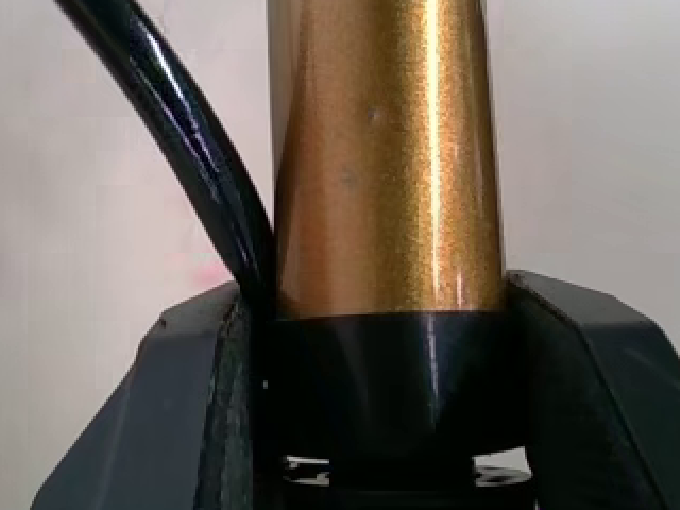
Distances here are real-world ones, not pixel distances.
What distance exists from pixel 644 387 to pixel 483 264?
0.93 inches

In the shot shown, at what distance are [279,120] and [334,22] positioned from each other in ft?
0.04

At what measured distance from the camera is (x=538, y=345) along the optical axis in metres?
0.09

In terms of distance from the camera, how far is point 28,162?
0.616 ft

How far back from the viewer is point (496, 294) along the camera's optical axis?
9.0 cm

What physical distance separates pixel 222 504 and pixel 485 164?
0.154 feet

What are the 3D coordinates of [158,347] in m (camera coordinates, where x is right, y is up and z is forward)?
(-0.017, -0.009, 0.077)

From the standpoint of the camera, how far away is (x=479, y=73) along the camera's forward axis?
95mm

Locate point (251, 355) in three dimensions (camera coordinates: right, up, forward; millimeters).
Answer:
(-10, -11, 91)

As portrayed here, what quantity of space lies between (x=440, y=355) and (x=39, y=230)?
0.12 m

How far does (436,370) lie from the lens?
8.4cm

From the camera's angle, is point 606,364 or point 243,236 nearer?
point 606,364

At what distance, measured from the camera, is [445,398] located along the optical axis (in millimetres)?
84

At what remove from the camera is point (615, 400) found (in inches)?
2.74

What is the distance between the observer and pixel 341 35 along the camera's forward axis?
9.0cm

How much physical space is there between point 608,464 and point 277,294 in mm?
40

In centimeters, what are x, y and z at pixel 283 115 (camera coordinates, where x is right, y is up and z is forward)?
(-0.6, 1.6, 9.3)

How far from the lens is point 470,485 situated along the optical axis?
83 millimetres

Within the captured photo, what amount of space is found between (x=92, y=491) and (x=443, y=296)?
1.55 inches
